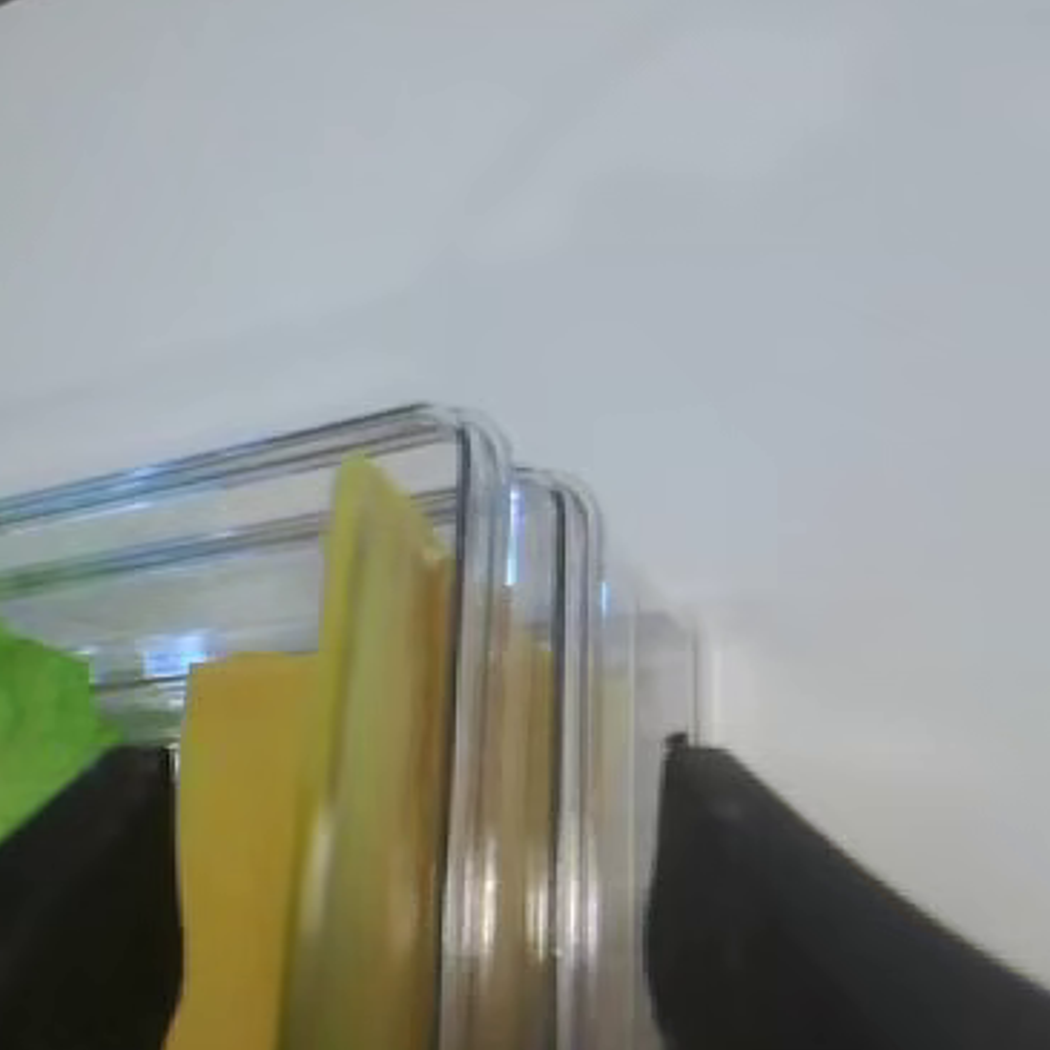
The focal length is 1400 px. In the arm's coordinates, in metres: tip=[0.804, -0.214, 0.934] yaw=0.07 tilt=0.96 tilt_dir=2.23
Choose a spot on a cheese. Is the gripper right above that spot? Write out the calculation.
Cheese: pixel (368, 864)
Where the gripper would land: (852, 946)
Offset right in the picture ≈ -0.014 m
Offset up in the picture ≈ 0.001 m
Picture right, in the arm's axes = (cos(yaw), sin(yaw)) = (cos(0.07), sin(0.07)) = (0.998, 0.070)
Picture up, in the arm's axes = (-sin(yaw), cos(yaw)) = (-0.070, 0.998)
Move = offset right × picture right + offset up × picture up = -0.014 × (0.998, 0.070) + 0.001 × (-0.070, 0.998) = (-0.014, 0.000) m
New position = tip + move = (0.804, -0.214) + (-0.014, 0.000) = (0.790, -0.214) m
Length of the move = √((-0.014)² + 0.000²) = 0.014 m
Lined up (within 0.02 m)? 0.014 < 0.02, so yes
